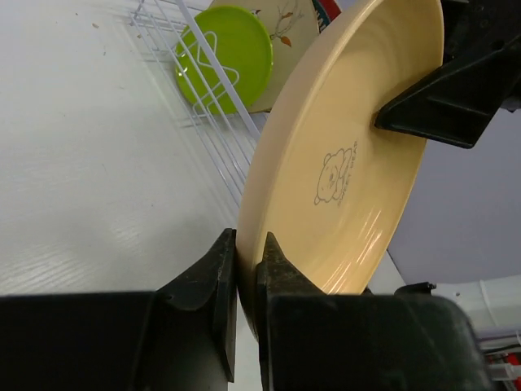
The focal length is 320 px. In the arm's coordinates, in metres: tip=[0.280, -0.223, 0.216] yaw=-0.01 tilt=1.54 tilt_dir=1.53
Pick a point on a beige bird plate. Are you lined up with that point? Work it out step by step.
Beige bird plate: at (288, 33)
Going straight down, the gripper lands at: (86, 324)
Gap right in the image ≈ 0.103 m
Gap up in the image ≈ 0.400 m
Image right, in the arm's axes = (cos(yaw), sin(yaw)) = (cos(-0.01), sin(-0.01)) = (1.000, -0.010)
Image up, in the arm's axes = (-sin(yaw), cos(yaw)) = (0.010, 1.000)
Move = gap right × image right + gap up × image up = 0.103 × (1.000, -0.010) + 0.400 × (0.010, 1.000) = (0.107, 0.399) m
Goal = tip + move = (0.280, -0.223) + (0.107, 0.399) = (0.387, 0.176) m
Distance to move = √(0.107² + 0.399²) = 0.413 m
Lined up (within 0.02 m)? 0.413 ≥ 0.02, so no
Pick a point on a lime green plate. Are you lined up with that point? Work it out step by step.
Lime green plate: at (223, 54)
Going straight down, the gripper lands at: (86, 324)
Gap right in the image ≈ 0.041 m
Gap up in the image ≈ 0.362 m
Image right, in the arm's axes = (cos(yaw), sin(yaw)) = (cos(-0.01), sin(-0.01)) = (1.000, -0.010)
Image up, in the arm's axes = (-sin(yaw), cos(yaw)) = (0.010, 1.000)
Move = gap right × image right + gap up × image up = 0.041 × (1.000, -0.010) + 0.362 × (0.010, 1.000) = (0.045, 0.362) m
Goal = tip + move = (0.280, -0.223) + (0.045, 0.362) = (0.325, 0.139) m
Distance to move = √(0.045² + 0.362²) = 0.365 m
Lined up (within 0.02 m)? 0.365 ≥ 0.02, so no
